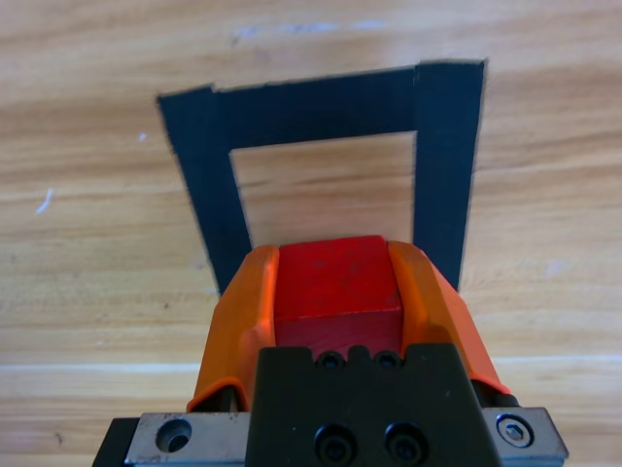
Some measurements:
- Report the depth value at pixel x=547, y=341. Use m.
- Around 0.169 metres
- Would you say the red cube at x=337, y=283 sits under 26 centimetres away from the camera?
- Yep
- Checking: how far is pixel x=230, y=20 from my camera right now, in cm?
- Around 11.0 centimetres
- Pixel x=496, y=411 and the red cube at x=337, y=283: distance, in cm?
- Around 6.0 centimetres
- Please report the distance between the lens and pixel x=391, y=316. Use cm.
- Around 11.7 centimetres
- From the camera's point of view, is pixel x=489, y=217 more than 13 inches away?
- Nope
